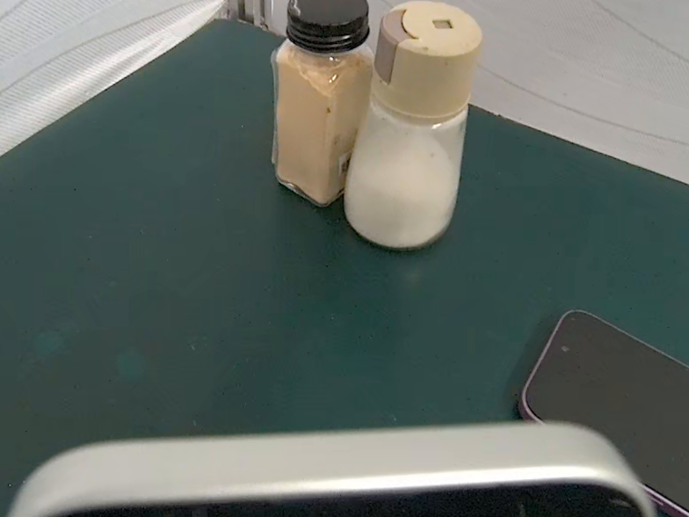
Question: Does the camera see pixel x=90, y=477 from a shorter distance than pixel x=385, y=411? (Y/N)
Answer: Y

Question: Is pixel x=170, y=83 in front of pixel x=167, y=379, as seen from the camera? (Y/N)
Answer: N

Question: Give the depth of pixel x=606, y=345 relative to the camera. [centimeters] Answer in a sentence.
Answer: I'd say 29.8 cm.

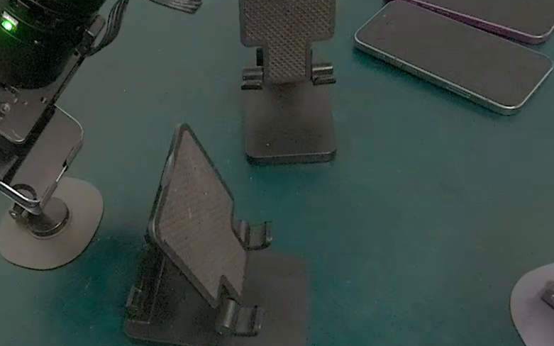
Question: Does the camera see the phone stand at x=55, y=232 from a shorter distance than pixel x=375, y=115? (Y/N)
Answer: Y

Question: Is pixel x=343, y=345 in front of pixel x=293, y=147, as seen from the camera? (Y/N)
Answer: Y

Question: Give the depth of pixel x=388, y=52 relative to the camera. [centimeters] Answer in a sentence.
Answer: I'd say 45.6 cm.

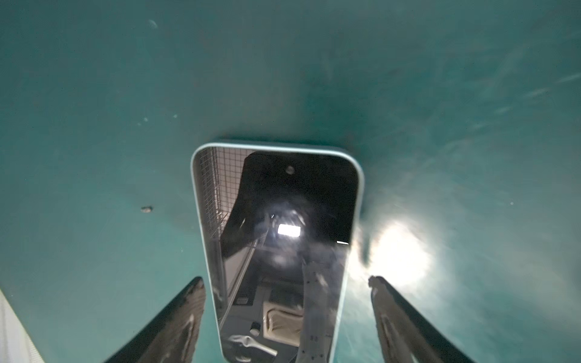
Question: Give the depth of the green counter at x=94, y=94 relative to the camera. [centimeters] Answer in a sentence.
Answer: I'd say 9.5 cm.

